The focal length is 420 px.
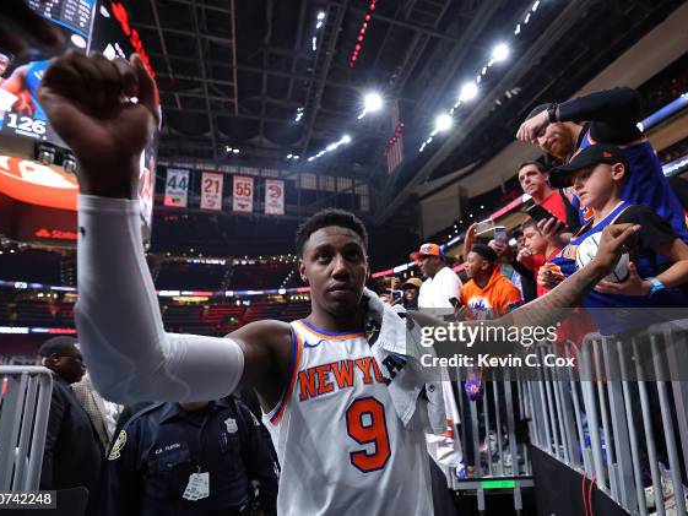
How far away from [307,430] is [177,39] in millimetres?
14668

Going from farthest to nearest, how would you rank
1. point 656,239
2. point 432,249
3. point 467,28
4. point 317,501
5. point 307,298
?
point 307,298 → point 467,28 → point 432,249 → point 656,239 → point 317,501

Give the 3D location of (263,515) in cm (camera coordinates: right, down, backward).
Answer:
(-62, 198, -322)

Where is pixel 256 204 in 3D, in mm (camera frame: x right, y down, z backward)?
(-4716, -2916, -22642)

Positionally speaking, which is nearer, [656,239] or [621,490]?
[656,239]

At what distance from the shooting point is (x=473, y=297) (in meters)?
4.23

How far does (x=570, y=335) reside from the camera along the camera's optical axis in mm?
2512

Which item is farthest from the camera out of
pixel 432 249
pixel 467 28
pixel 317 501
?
pixel 467 28

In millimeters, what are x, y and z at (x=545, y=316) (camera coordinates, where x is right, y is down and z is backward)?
(745, 218, -1565)

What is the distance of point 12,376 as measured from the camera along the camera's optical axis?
2648 millimetres

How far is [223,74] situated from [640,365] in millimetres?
16251

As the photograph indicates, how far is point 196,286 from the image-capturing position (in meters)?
30.4

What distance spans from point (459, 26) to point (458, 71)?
3.78 ft

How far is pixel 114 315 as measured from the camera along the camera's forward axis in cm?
83

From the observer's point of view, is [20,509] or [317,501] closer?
[317,501]

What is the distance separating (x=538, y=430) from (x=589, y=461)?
3.29ft

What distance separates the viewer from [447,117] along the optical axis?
12.8 meters

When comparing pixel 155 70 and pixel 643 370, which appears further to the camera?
pixel 155 70

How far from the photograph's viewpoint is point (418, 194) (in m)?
21.5

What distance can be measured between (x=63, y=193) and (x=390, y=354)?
9089 millimetres

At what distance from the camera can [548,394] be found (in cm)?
328

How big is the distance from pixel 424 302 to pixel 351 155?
1735 centimetres

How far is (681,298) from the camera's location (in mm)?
1826
